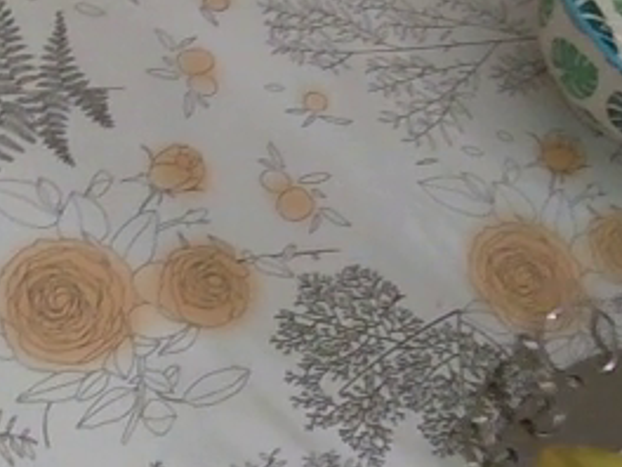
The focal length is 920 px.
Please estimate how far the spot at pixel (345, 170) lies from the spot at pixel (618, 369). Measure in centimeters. About 10.3 centimetres.
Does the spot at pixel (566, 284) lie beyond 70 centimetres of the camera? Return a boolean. False
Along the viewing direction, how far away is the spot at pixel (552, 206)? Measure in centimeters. Roughly 32.7 centimetres from the viewpoint.
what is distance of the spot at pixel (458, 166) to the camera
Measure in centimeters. The camera is 32.3 centimetres from the spot at pixel (458, 166).
